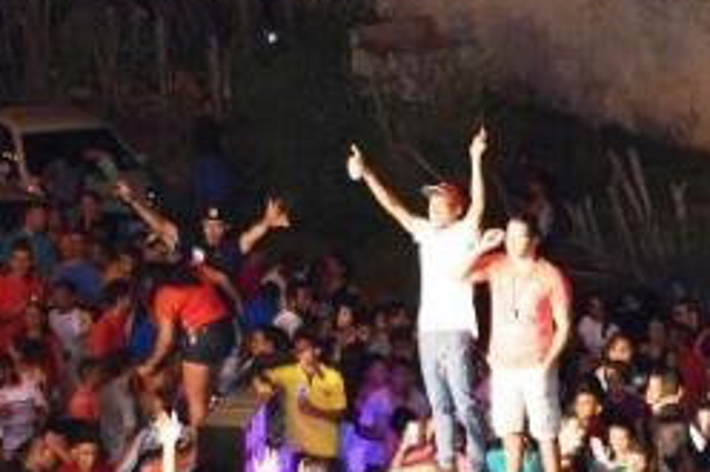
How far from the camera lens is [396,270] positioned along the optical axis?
25830 mm

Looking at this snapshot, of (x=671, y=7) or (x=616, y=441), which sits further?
(x=671, y=7)

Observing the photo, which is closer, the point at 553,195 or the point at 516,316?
the point at 516,316

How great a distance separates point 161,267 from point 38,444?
3339mm

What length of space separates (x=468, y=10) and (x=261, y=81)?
15.5ft

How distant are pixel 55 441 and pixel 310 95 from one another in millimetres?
12106

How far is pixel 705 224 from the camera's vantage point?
997 inches

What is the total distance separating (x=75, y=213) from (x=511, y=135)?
326 inches

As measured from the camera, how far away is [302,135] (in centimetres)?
2777

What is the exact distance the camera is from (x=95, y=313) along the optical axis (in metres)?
19.3

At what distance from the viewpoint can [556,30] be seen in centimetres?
3126

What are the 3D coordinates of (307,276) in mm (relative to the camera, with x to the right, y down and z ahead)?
(-277, 235, 19742)

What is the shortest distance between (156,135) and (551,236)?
24.1 ft

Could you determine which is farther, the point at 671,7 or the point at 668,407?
the point at 671,7

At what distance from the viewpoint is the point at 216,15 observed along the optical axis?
1297 inches

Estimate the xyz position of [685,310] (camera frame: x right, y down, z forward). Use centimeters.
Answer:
(183, 41, 1855)

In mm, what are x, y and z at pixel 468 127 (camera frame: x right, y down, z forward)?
(945, -910, 28059)

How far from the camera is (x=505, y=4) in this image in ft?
104

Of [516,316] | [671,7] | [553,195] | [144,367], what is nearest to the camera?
[516,316]

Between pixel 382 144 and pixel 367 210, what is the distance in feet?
2.70

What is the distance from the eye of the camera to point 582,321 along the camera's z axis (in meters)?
19.0

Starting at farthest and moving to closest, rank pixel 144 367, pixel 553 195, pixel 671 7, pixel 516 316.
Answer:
pixel 671 7 > pixel 553 195 > pixel 144 367 > pixel 516 316

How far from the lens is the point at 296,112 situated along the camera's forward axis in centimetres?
2789
